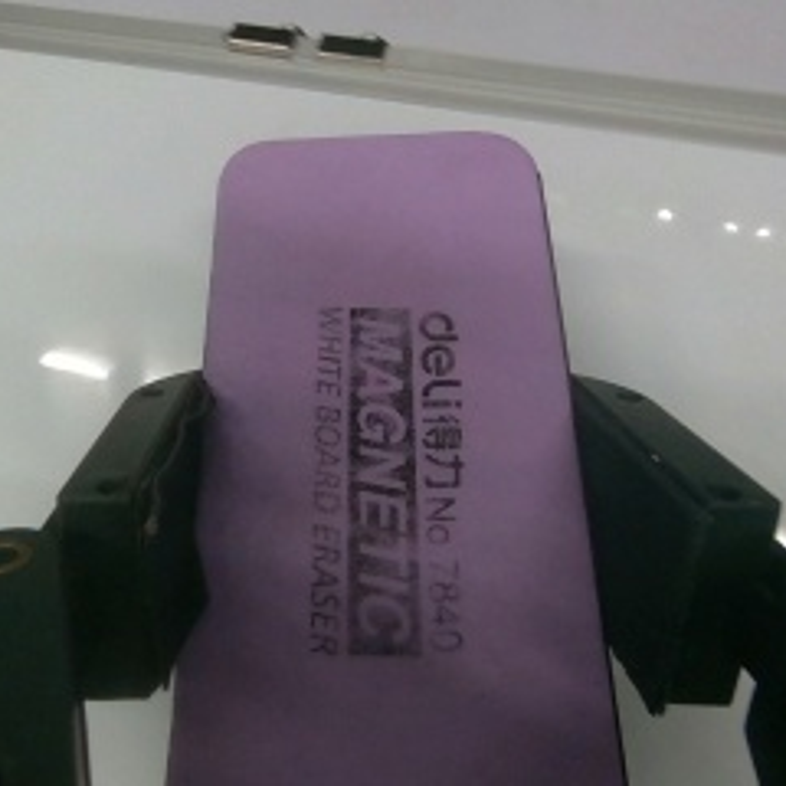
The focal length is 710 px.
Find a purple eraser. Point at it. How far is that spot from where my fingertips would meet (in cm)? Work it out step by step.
Where the fingertips would meet: pixel (366, 434), depth: about 11.2 cm
Purple eraser: pixel (394, 663), depth: about 7.7 cm
Ahead = object depth - fingertip depth = 7.7 - 11.2 = -3.5 cm
Right of the fingertips: about 0.0 cm
Down from the fingertips: about 2.3 cm
Distance = sqrt(ahead^2 + right^2 + down^2) = sqrt((-3.5)^2 + 0.0^2 + 2.3^2) = 4.2 cm
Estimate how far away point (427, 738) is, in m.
0.07
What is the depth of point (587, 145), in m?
0.17
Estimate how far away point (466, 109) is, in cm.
17.8
